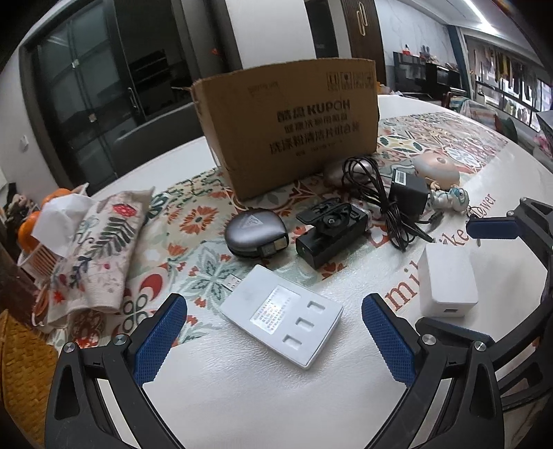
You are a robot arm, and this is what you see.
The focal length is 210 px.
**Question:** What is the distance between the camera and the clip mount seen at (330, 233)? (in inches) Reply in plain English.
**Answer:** The distance from the camera to the clip mount seen at (330, 233) is 6.3 inches.

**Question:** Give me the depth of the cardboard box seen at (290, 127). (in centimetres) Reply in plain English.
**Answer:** Relative to the camera, the cardboard box seen at (290, 127) sits at a depth of 20.8 centimetres.

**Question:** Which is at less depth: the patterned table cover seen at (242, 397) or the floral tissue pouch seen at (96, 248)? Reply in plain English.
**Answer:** Of the patterned table cover seen at (242, 397) and the floral tissue pouch seen at (96, 248), the lower depth value goes to the patterned table cover.

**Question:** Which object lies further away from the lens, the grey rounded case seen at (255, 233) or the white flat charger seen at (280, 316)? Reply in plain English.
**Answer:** In this photo, of the grey rounded case seen at (255, 233) and the white flat charger seen at (280, 316), the more distant one is the grey rounded case.

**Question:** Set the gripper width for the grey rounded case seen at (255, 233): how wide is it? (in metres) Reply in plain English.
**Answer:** From the image, the width of the grey rounded case seen at (255, 233) is estimated at 0.054 metres.

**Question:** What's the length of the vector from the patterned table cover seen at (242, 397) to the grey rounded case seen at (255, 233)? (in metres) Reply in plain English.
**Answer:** Measured point to point, the patterned table cover seen at (242, 397) and the grey rounded case seen at (255, 233) are 0.126 metres apart.

